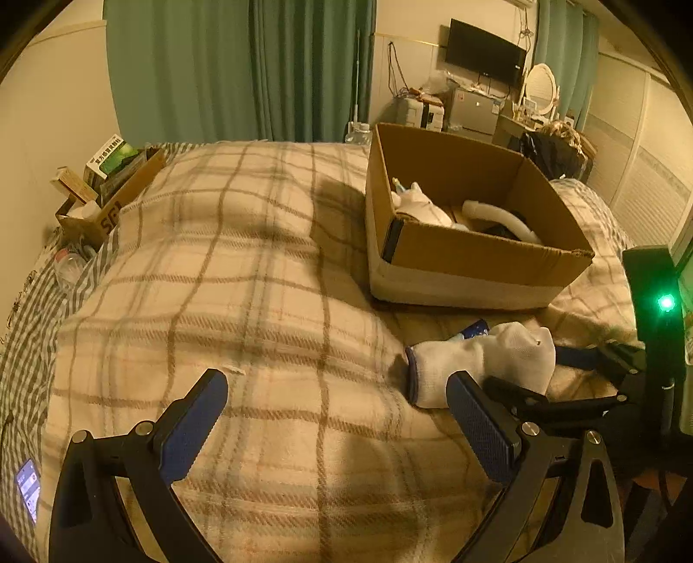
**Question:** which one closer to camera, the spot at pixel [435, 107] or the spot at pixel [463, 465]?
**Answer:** The spot at pixel [463, 465] sits closer.

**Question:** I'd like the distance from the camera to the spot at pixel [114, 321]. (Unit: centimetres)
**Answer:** The spot at pixel [114, 321] sits about 13.4cm away.

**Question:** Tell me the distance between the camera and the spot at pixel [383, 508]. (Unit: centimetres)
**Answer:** I'd say 9.3cm.

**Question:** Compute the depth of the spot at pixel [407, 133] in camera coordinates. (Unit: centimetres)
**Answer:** It's 25.9cm away.

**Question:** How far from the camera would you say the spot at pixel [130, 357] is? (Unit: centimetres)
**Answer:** The spot at pixel [130, 357] sits about 12.0cm away.

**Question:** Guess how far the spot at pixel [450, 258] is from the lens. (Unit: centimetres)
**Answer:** Depth: 17.5cm.

